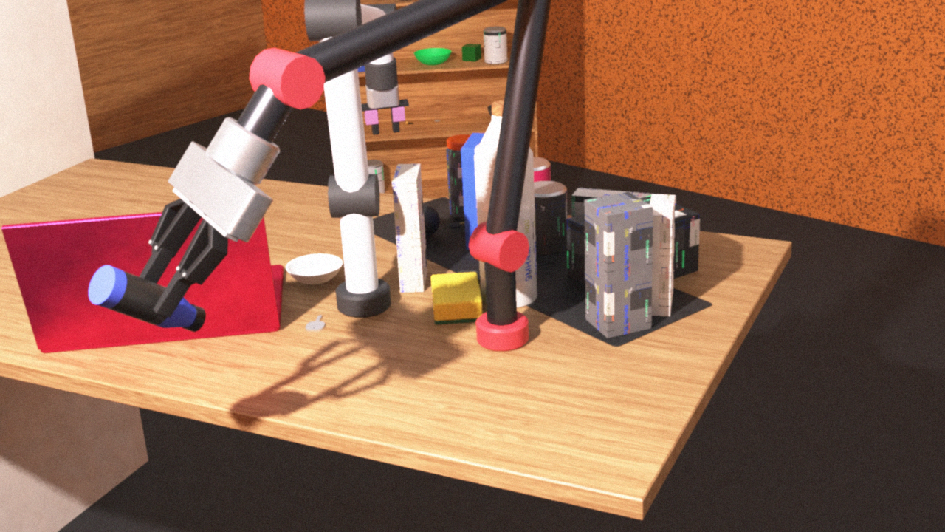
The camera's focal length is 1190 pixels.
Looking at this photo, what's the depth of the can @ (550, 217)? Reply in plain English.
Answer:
I'd say 1.99 m.
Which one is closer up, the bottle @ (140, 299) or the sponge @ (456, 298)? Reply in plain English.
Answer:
Going with the bottle.
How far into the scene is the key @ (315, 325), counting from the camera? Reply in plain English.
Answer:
Depth: 1.81 m.
